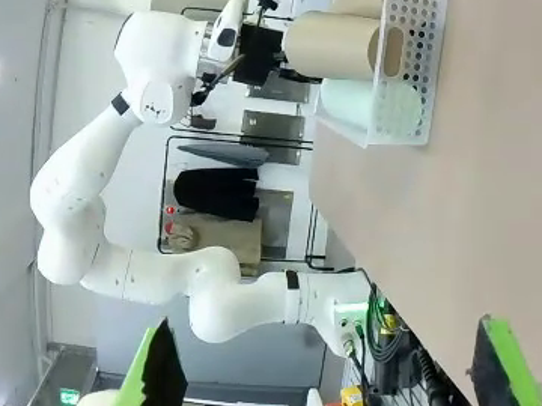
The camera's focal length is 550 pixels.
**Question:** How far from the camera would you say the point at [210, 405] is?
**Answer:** About 46.0 in

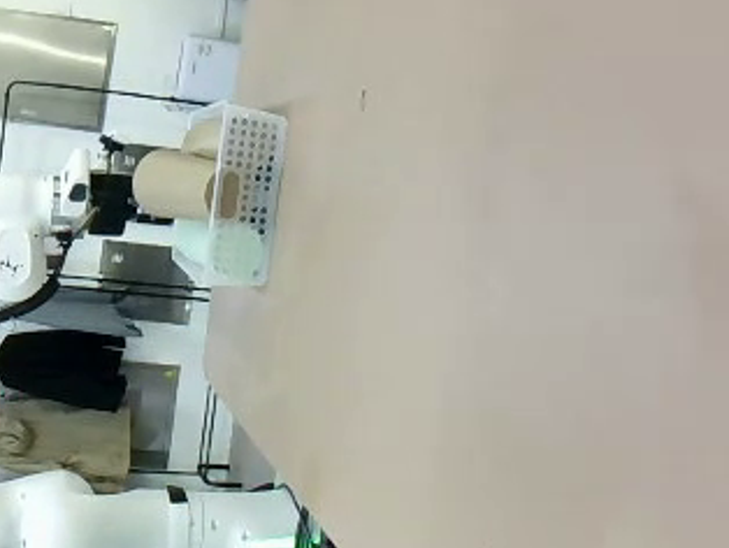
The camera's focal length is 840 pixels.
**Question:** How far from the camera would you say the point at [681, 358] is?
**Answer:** About 12.6 in

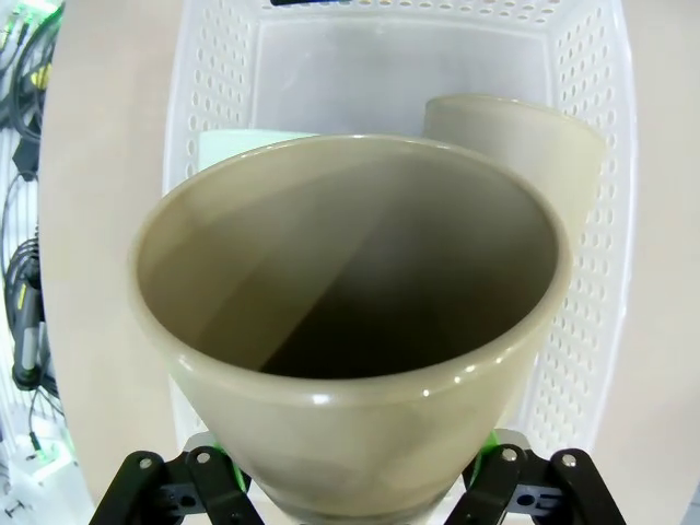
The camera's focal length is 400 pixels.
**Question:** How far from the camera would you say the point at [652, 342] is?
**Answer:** About 8.4 in

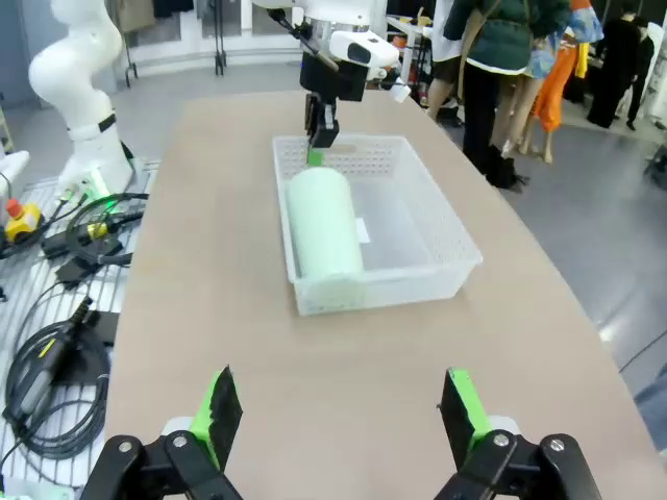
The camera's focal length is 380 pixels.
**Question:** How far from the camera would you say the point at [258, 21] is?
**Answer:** About 123.1 in

